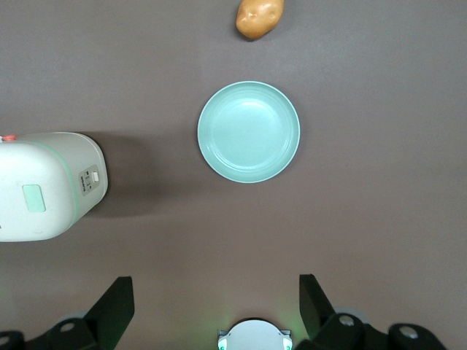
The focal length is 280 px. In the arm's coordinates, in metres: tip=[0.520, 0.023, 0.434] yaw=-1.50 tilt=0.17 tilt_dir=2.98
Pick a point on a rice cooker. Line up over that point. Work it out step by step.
Rice cooker: pixel (44, 186)
Where the gripper would land: (241, 139)
Offset right in the picture ≈ -0.291 m
Offset up in the picture ≈ -0.035 m
Picture right, in the arm's axes = (cos(yaw), sin(yaw)) = (cos(-1.50), sin(-1.50)) = (0.071, -0.997)
Picture up, in the arm's axes = (-sin(yaw), cos(yaw)) = (0.997, 0.071)
Move = offset right × picture right + offset up × picture up = -0.291 × (0.071, -0.997) + (-0.035) × (0.997, 0.071) = (-0.056, 0.288) m
Goal = tip + move = (0.520, 0.023) + (-0.056, 0.288) = (0.464, 0.311) m
Distance to move = √((-0.056)² + 0.288²) = 0.293 m
Lined up before moving (within 0.02 m)? 0.293 ≥ 0.02, so no
